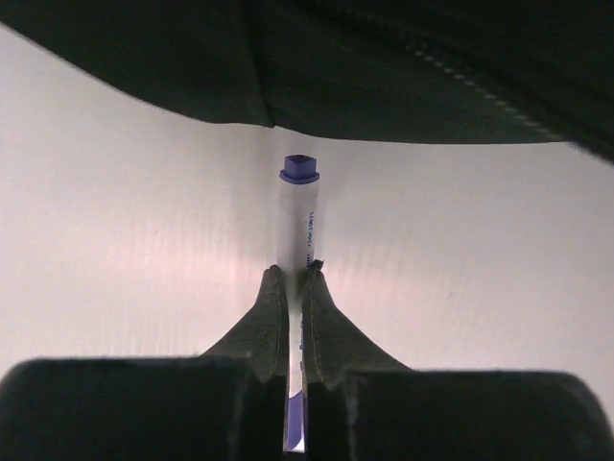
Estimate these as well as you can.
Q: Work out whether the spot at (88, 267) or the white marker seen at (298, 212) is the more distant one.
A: Looks like the spot at (88, 267).
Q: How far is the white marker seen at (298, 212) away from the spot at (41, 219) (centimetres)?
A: Somewhere around 11.9 cm.
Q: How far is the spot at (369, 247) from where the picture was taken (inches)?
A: Somewhere near 7.1 in.
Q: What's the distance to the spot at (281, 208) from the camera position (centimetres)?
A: That's 12.9 cm.
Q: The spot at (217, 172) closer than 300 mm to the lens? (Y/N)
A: Y.
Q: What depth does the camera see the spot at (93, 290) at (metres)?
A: I'd estimate 0.184 m.
